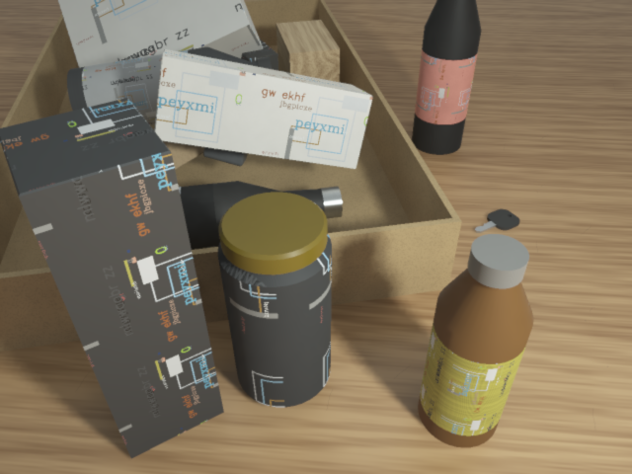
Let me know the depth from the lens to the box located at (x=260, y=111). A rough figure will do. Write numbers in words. Forty-nine centimetres
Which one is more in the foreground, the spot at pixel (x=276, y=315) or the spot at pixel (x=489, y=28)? The spot at pixel (x=276, y=315)
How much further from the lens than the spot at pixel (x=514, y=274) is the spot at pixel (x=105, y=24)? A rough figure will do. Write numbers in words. Thirty-eight centimetres
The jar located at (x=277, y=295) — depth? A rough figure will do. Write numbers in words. Thirty-two centimetres
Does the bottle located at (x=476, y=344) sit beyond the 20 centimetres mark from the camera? Yep
